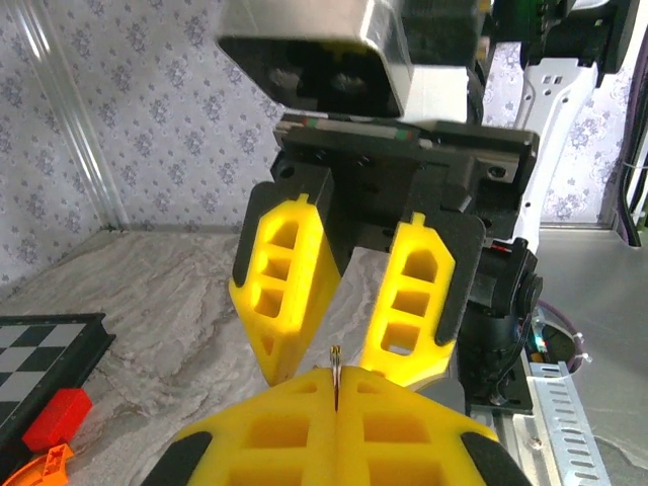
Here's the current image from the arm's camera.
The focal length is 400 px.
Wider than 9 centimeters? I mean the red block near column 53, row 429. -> no
